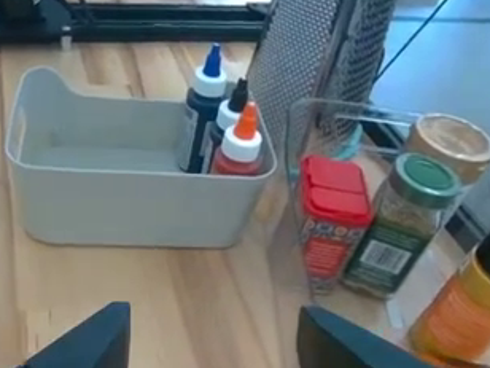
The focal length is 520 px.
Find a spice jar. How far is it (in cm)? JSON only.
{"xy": [414, 199], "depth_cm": 34.1}
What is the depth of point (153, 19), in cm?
68.8
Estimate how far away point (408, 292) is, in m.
0.42
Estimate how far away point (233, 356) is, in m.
0.36
